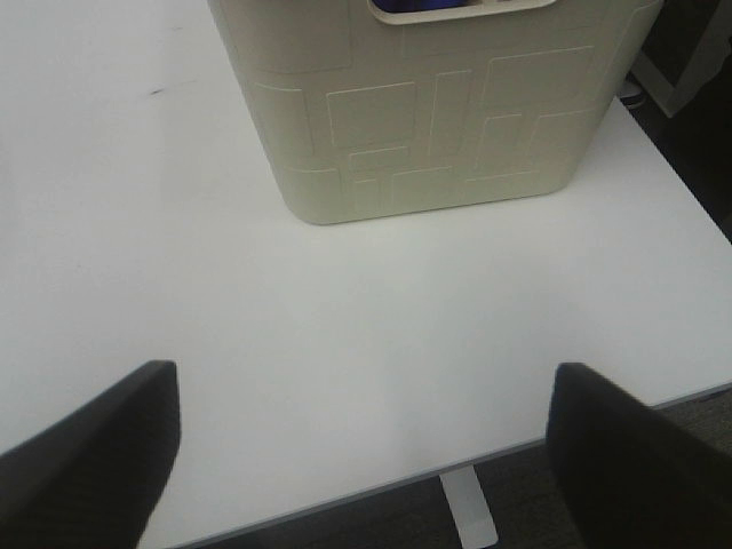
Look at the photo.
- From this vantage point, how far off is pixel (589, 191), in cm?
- 40.4 centimeters
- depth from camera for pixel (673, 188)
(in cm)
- 40.4 centimeters
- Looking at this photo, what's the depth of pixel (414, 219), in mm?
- 394 millimeters
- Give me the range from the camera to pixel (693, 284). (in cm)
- 36.0 centimeters
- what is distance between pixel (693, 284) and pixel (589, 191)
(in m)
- 0.090 meters
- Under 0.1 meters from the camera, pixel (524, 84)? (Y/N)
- N
